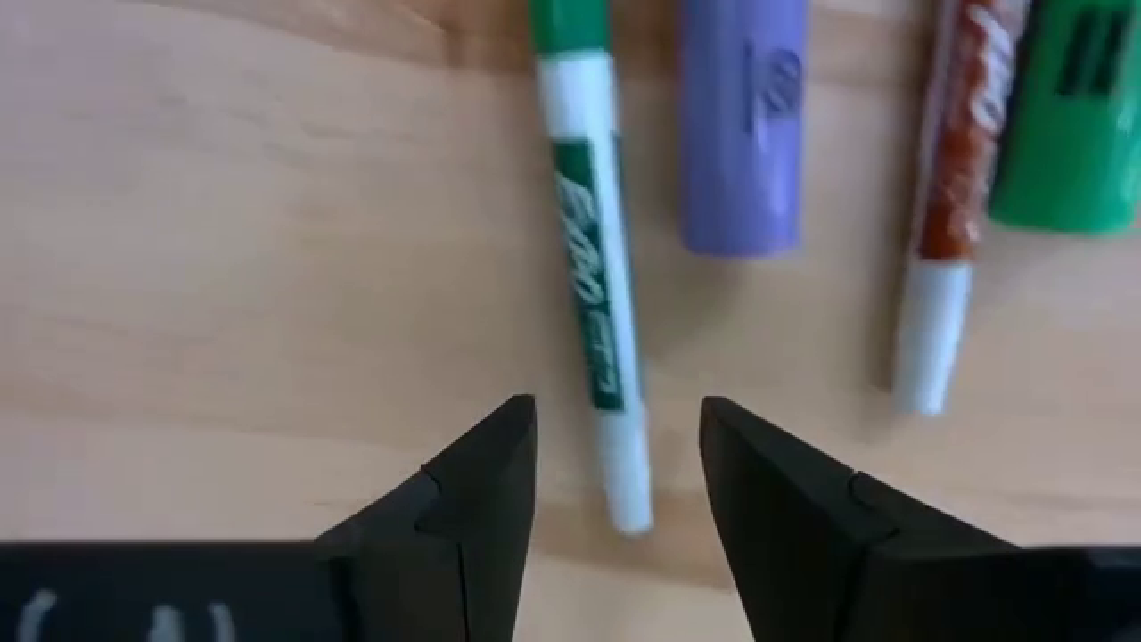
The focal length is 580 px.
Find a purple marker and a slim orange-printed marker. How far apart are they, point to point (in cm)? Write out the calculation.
Purple marker: at (740, 123), depth ~ 8.5 cm
Slim orange-printed marker: at (942, 197), depth ~ 9.7 cm
Difference across the image ~ 3.9 cm
Depth difference = 9.7 - 8.5 = 1.2 cm
Distance = sqrt(difference across the image**2 + depth difference**2) = sqrt(3.9**2 + 1.2**2) = 4.1 cm
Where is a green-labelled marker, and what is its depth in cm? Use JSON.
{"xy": [594, 284], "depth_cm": 10.0}
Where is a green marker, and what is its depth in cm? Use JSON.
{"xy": [1070, 116], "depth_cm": 8.6}
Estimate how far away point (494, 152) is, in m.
0.10
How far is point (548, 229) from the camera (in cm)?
10.4
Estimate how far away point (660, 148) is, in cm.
9.9
